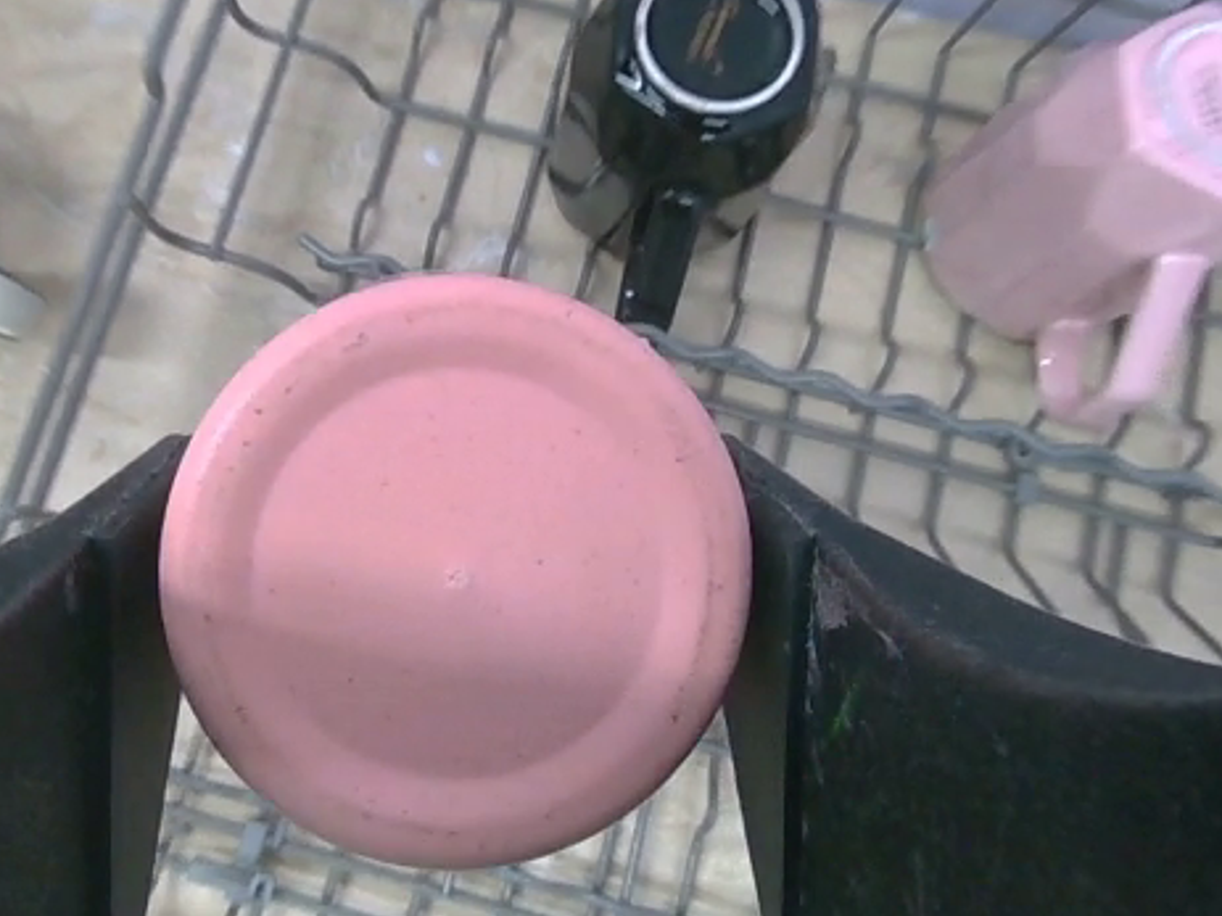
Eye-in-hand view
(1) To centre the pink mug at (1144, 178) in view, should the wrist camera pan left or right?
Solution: right
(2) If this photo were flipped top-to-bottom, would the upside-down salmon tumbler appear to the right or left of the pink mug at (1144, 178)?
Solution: left
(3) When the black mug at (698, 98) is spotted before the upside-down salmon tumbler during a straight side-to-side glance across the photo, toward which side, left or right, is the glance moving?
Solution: left
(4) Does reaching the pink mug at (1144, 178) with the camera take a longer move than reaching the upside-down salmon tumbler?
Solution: yes
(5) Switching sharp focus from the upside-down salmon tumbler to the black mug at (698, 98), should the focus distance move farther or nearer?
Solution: farther
